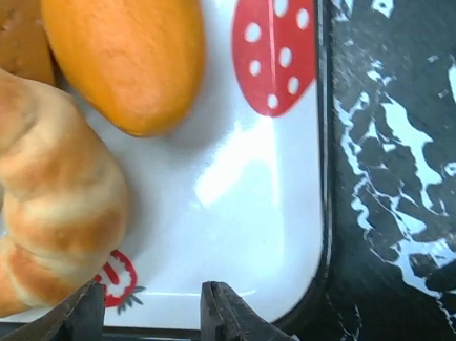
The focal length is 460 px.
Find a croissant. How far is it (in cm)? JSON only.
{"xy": [19, 120], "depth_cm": 15.7}
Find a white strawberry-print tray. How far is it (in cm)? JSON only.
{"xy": [223, 177], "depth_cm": 20.2}
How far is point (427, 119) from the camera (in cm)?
17.8
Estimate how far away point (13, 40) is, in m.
0.173
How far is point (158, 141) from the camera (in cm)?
21.1
